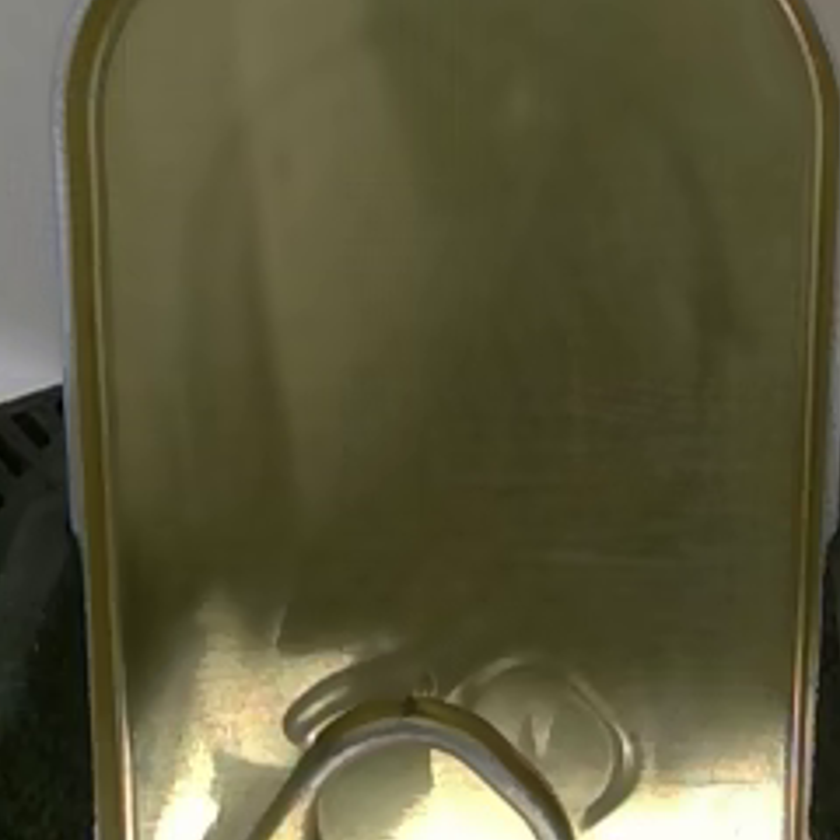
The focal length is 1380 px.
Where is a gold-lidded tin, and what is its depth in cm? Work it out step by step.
Pixel: (456, 288)
Endpoints: (75, 514), (834, 514)
Size in pixels = 834 - 75 = 759 px
Physical size: about 5.2 cm
Depth = focal length * physical size / size in pixels = 1380 * 5.2 / 759 = 9.5 cm
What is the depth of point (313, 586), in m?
0.095
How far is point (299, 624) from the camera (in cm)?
9.5
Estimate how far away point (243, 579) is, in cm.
9.5
